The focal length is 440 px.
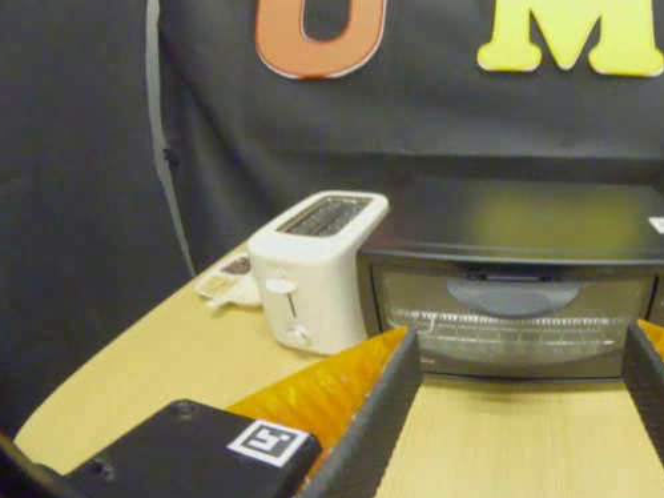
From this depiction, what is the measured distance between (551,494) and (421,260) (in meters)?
0.269

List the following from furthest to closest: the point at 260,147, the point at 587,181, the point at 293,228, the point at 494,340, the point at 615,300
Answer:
the point at 260,147, the point at 587,181, the point at 293,228, the point at 494,340, the point at 615,300

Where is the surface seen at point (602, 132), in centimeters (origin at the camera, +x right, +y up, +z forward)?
(45.3, 22.7, 61.4)

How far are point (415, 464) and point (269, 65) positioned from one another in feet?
2.604

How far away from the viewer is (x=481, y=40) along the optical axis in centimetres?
65.2

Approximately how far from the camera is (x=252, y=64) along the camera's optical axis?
818 millimetres

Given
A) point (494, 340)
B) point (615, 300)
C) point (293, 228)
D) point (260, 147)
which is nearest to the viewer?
point (615, 300)

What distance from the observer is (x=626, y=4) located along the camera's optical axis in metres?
0.527

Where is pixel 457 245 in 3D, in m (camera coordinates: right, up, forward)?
(0.109, 0.003, 0.371)

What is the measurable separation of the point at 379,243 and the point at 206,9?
0.772m

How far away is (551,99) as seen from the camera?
63.6cm

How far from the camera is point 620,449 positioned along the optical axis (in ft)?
1.016

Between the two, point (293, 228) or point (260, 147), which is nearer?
point (293, 228)

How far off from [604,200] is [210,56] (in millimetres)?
825

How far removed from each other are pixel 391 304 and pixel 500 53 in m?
0.551

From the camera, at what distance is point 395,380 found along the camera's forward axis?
128 millimetres

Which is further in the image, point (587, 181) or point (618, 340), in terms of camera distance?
point (587, 181)

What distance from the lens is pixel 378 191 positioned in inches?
31.74

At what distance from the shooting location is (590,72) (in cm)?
59.4

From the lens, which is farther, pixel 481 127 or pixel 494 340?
pixel 481 127

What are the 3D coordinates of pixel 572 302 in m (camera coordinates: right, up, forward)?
(0.203, -0.060, 0.337)

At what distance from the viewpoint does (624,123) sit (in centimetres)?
59.2

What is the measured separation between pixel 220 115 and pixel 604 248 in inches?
31.45
